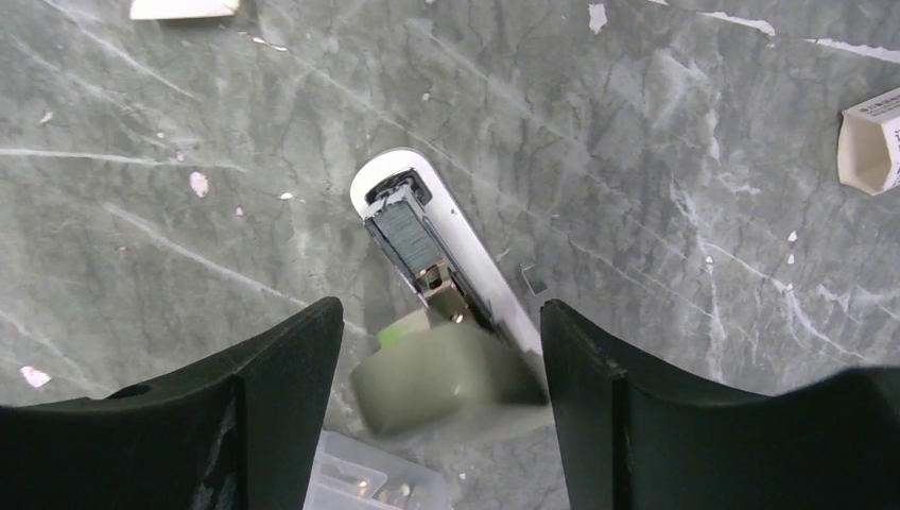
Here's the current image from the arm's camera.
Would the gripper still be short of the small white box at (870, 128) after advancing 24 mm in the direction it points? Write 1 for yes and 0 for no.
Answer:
1
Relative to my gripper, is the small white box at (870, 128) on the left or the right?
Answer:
right
